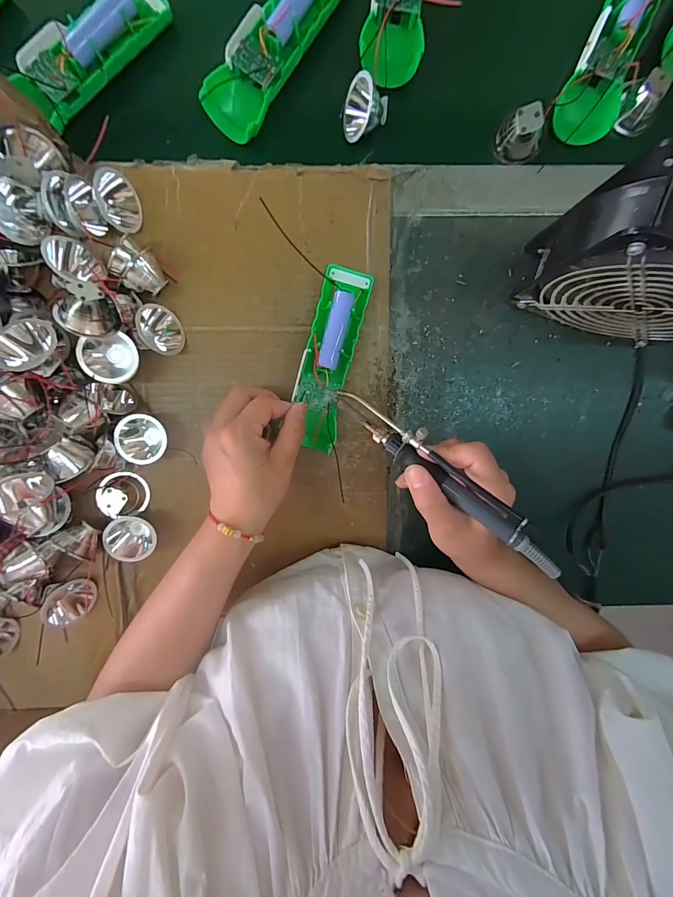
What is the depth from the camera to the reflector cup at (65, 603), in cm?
33.1
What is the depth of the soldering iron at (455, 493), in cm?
25.6
